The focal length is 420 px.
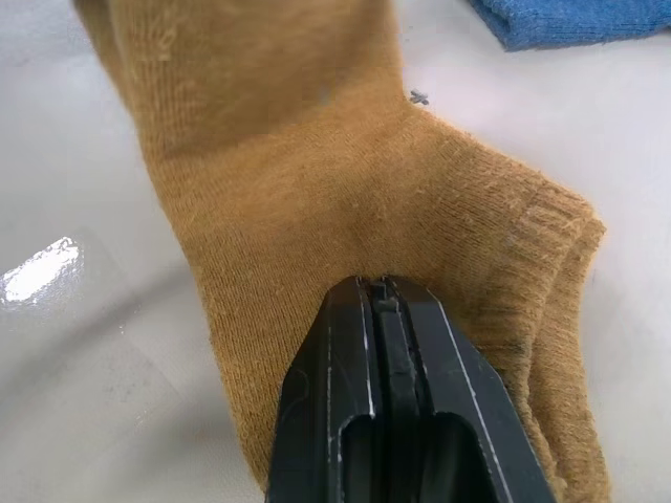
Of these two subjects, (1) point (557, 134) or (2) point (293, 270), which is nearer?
(2) point (293, 270)

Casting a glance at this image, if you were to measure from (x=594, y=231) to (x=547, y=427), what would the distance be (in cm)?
4.5

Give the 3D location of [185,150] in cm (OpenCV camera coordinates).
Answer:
(-3.4, -2.4, 9.7)

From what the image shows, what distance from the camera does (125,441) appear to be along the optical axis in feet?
0.281

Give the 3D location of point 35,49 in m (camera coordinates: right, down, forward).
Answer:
(-0.102, -0.070, 0.142)

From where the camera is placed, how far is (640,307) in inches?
3.85

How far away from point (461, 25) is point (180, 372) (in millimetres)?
153

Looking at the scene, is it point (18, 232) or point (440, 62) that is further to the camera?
point (440, 62)

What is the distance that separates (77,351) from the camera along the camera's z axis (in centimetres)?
9.4

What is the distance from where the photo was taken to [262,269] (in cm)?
9.5

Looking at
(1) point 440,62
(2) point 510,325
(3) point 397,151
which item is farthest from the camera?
(1) point 440,62

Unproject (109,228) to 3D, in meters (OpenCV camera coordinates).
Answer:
(-0.057, -0.006, 0.107)

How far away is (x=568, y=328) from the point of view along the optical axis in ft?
0.286

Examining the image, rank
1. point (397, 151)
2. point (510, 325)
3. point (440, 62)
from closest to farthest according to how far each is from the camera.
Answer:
point (510, 325)
point (397, 151)
point (440, 62)

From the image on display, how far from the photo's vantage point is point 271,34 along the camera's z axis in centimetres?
9.5

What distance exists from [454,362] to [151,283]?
0.073 m

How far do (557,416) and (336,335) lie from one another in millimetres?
48

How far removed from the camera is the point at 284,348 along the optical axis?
0.288 feet

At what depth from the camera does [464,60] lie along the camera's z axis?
5.69 inches

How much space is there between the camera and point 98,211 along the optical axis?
0.110m

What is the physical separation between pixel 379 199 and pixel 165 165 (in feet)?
0.170

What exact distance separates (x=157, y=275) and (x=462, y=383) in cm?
7.5

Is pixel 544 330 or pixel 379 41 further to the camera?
pixel 379 41
